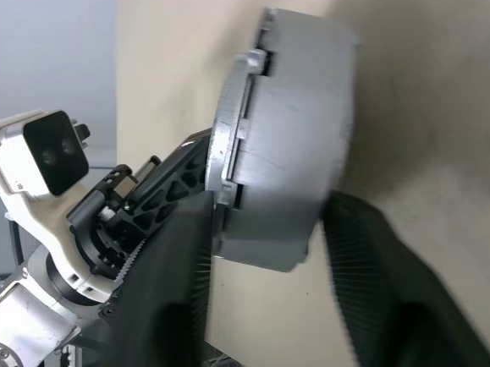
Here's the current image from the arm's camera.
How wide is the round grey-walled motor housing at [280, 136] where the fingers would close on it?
3.4 centimetres
